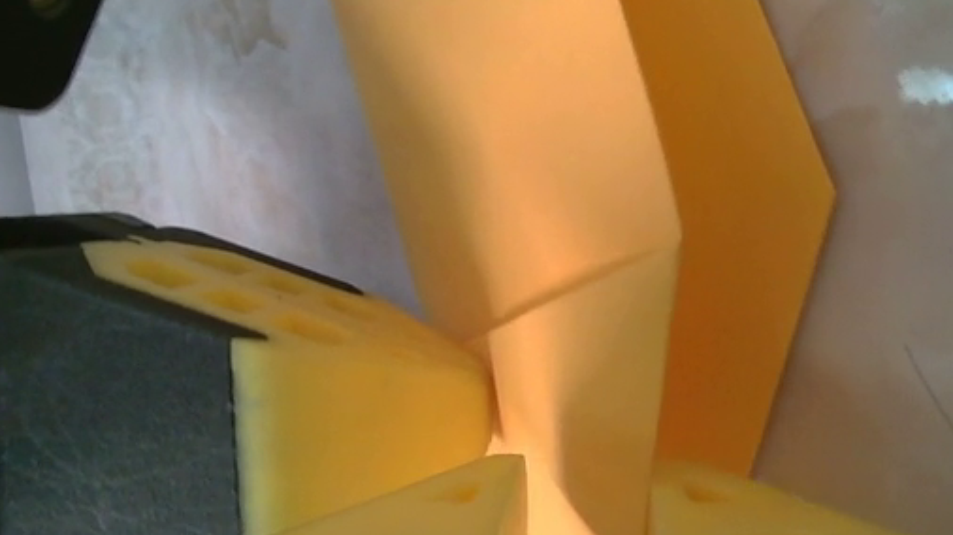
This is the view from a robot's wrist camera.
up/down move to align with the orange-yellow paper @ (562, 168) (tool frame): Up by 1.4 inches.
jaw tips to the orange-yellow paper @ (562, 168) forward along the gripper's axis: 0.9 inches.
